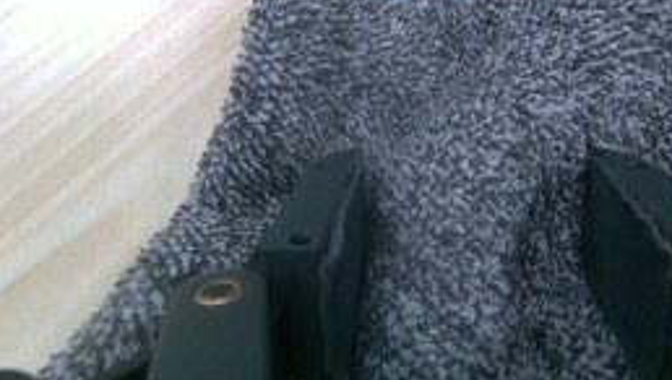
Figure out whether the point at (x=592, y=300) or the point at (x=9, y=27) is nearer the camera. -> the point at (x=592, y=300)
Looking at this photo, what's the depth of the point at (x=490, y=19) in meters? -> approximately 0.099 m
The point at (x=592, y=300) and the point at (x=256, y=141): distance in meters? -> approximately 0.063 m
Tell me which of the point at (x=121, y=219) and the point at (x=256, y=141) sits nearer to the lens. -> the point at (x=256, y=141)
